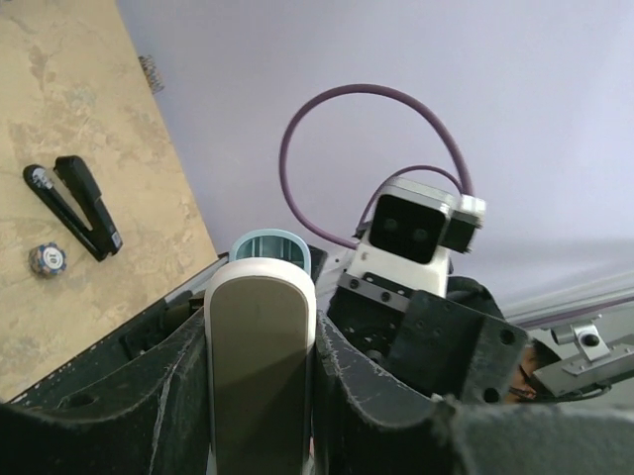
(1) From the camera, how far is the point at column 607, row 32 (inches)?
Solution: approx. 29.9 inches
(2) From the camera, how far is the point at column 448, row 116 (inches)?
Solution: approx. 32.2 inches
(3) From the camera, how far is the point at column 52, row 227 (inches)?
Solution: approx. 20.3 inches
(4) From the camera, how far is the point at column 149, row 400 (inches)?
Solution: approx. 2.7 inches
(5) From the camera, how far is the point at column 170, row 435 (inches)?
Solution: approx. 3.0 inches
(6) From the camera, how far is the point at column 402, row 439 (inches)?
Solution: approx. 1.8 inches
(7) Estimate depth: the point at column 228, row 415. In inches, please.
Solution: approx. 4.5 inches
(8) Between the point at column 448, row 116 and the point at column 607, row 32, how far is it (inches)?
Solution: approx. 11.2 inches
